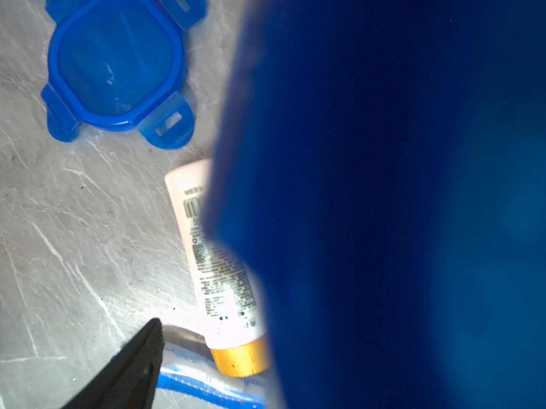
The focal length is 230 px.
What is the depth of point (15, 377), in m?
0.161
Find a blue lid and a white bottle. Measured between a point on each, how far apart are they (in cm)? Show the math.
Blue lid: at (117, 63), depth ≈ 14.5 cm
White bottle: at (224, 288), depth ≈ 13.0 cm
Gap in the image plane ≈ 14.5 cm
Depth gap = 14.5 - 13.0 = 1.5 cm
Distance = √(gap in the image plane² + depth gap²) = √(14.5² + 1.5²) = 14.6 cm
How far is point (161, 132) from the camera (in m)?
0.146
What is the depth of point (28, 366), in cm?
16.0
